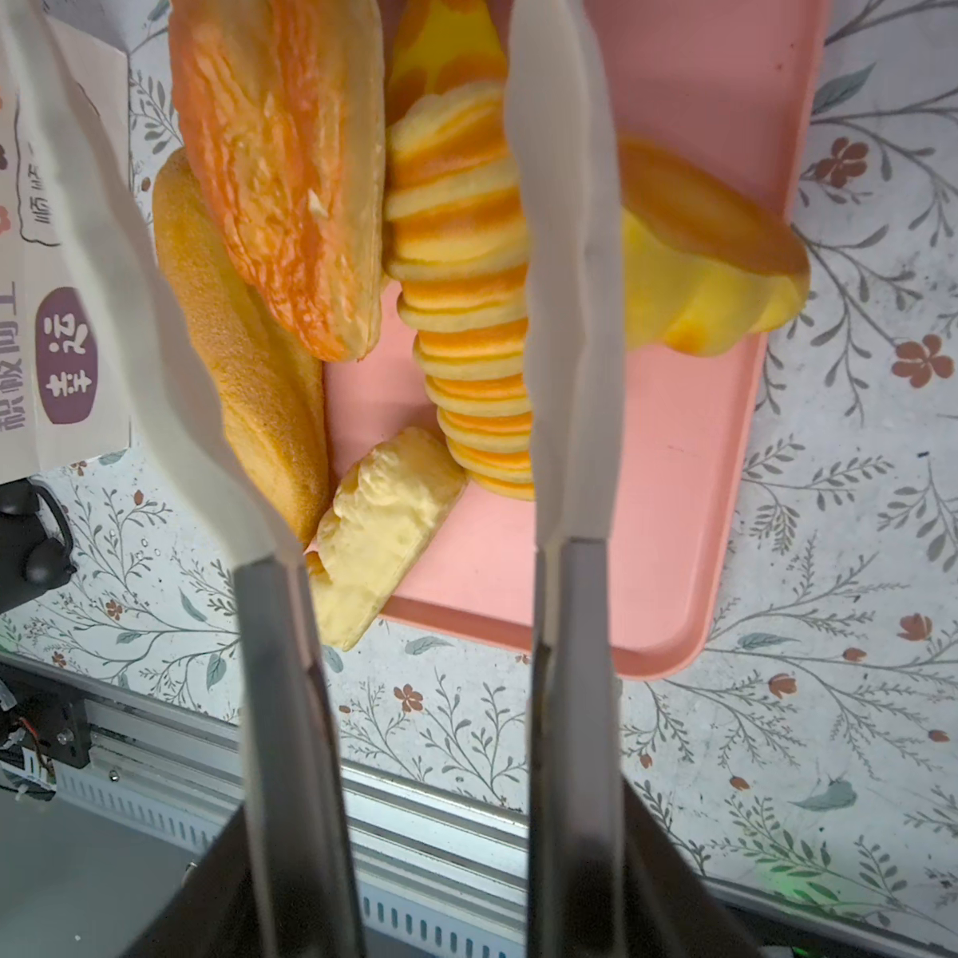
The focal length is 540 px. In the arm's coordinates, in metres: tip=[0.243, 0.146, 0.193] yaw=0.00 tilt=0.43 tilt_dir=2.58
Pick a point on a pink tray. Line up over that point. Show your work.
Pink tray: pixel (713, 65)
Spot straight below the gripper: (438, 771)
Offset right in the picture ≈ 0.043 m
Offset up in the picture ≈ 0.159 m
Picture right, in the arm's axes = (cos(yaw), sin(yaw)) = (cos(0.00), sin(0.00)) = (1.000, 0.000)
Picture up, in the arm's axes = (-sin(yaw), cos(yaw)) = (0.000, 1.000)
Move = offset right × picture right + offset up × picture up = 0.043 × (1.000, 0.000) + 0.159 × (0.000, 1.000) = (0.043, 0.159) m
Goal = tip + move = (0.243, 0.146) + (0.043, 0.159) = (0.286, 0.305) m
Distance to move = √(0.043² + 0.159²) = 0.165 m
Lined up already (within 0.02 m)? 0.165 ≥ 0.02, so no
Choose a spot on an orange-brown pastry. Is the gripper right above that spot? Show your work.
Orange-brown pastry: pixel (276, 65)
Spot straight below the gripper: (438, 771)
Offset right in the picture ≈ -0.073 m
Offset up in the picture ≈ 0.135 m
Picture right, in the arm's axes = (cos(yaw), sin(yaw)) = (cos(0.00), sin(0.00)) = (1.000, 0.000)
Picture up, in the arm's axes = (-sin(yaw), cos(yaw)) = (0.000, 1.000)
Move = offset right × picture right + offset up × picture up = -0.073 × (1.000, 0.000) + 0.135 × (0.000, 1.000) = (-0.073, 0.135) m
Goal = tip + move = (0.243, 0.146) + (-0.073, 0.135) = (0.170, 0.281) m
Distance to move = √((-0.073)² + 0.135²) = 0.153 m
Lined up (within 0.02 m)? 0.153 ≥ 0.02, so no
